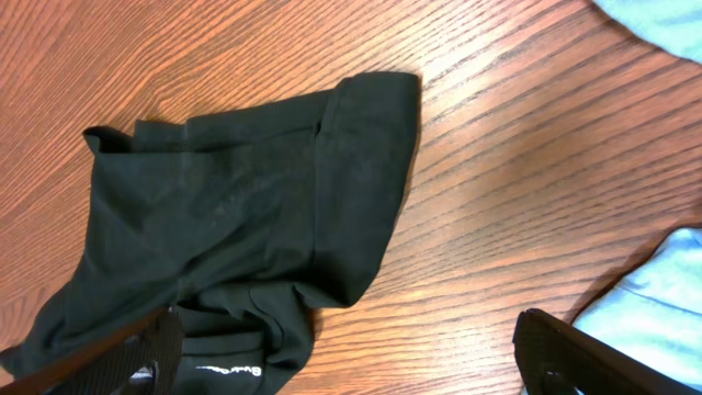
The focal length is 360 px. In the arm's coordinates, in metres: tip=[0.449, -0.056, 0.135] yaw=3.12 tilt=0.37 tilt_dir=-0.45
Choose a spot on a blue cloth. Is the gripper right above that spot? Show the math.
Blue cloth: at (664, 21)
Going straight down, the gripper lands at: (424, 193)
Error right in the picture ~ 0.101 m
Error up in the picture ~ 0.092 m
Picture right, in the arm's axes = (cos(yaw), sin(yaw)) = (cos(3.12), sin(3.12)) = (-1.000, 0.022)
Picture up, in the arm's axes = (-sin(yaw), cos(yaw)) = (-0.022, -1.000)
Move = error right * picture right + error up * picture up = 0.101 * (-1.000, 0.022) + 0.092 * (-0.022, -1.000) = (-0.103, -0.090) m
Target = tip + move = (0.449, -0.056) + (-0.103, -0.090) = (0.346, -0.146) m
Distance to move = sqrt((-0.103)**2 + (-0.090)**2) = 0.137 m
Lined up (within 0.02 m)? 0.137 >= 0.02, so no
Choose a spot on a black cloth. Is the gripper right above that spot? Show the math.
Black cloth: at (247, 196)
Going straight down, the gripper lands at: (424, 193)
Error right in the picture ~ -0.129 m
Error up in the picture ~ -0.014 m
Picture right, in the arm's axes = (cos(yaw), sin(yaw)) = (cos(3.12), sin(3.12)) = (-1.000, 0.022)
Picture up, in the arm's axes = (-sin(yaw), cos(yaw)) = (-0.022, -1.000)
Move = error right * picture right + error up * picture up = -0.129 * (-1.000, 0.022) + (-0.014) * (-0.022, -1.000) = (0.129, 0.011) m
Target = tip + move = (0.449, -0.056) + (0.129, 0.011) = (0.578, -0.045) m
Distance to move = sqrt(0.129**2 + 0.011**2) = 0.129 m
Lined up (within 0.02 m)? 0.129 >= 0.02, so no
